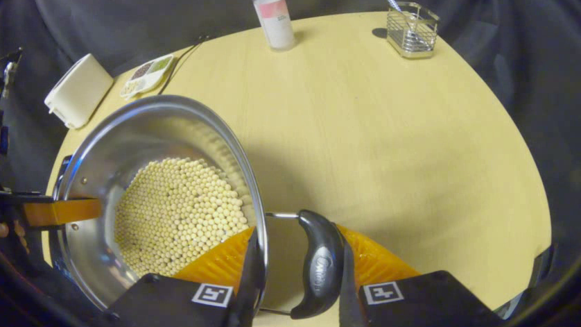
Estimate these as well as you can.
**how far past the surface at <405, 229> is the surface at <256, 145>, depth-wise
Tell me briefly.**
by 10.3 cm

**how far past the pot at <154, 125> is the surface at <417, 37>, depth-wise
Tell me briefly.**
by 8.0 cm

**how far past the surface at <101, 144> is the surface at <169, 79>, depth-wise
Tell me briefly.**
by 27.1 cm

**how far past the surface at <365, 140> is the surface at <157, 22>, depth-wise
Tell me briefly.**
by 17.3 cm

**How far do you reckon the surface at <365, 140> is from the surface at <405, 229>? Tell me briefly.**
Close to 13.6 cm.

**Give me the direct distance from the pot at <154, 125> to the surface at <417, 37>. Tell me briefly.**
It comes to 42.3 cm.

